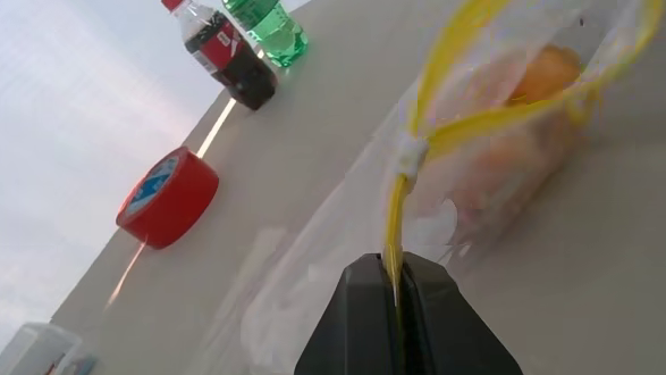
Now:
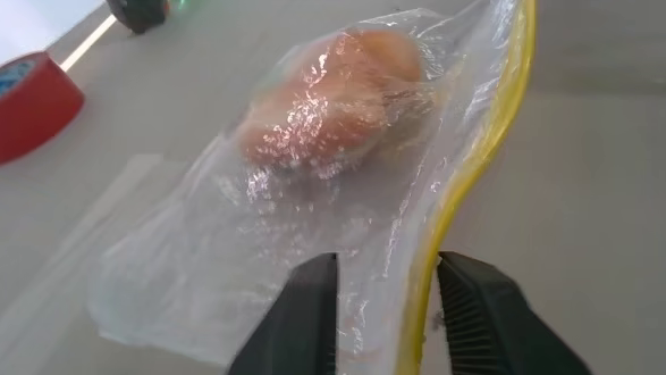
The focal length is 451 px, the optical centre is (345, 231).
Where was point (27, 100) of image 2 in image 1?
[178, 189]
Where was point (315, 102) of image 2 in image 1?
hidden
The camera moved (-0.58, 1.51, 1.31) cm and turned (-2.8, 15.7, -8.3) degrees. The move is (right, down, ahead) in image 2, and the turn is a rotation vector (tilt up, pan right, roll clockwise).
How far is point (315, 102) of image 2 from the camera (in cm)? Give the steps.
In image 1: hidden, so can't triangulate
Depth by eye ≈ 19.7 cm
